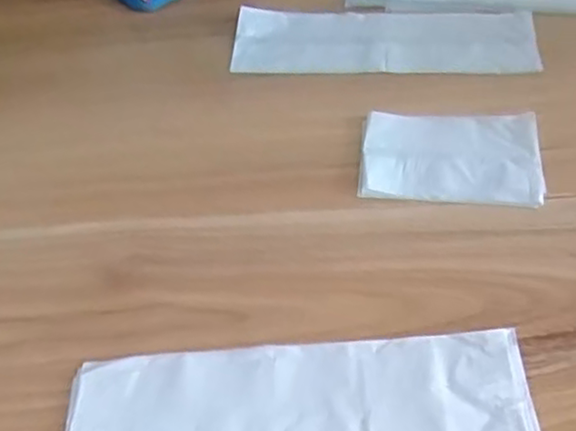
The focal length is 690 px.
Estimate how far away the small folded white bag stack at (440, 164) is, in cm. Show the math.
Opposite edges: (361, 150), (541, 161)
Real size ≈ 13.1 cm
Size in the image = sqrt((541 - 361)^2 + (161 - 150)^2) = 180 px
Distance = focal length * real size / size in the image = 690 * 13.1 / 180 = 50.2 cm
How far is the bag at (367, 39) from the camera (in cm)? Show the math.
Opposite edges: (234, 39), (535, 39)
Real size ≈ 25.3 cm
Size in the image = 535 - 234 = 301 px
Distance = focal length * real size / size in the image = 690 * 25.3 / 301 = 58.0 cm
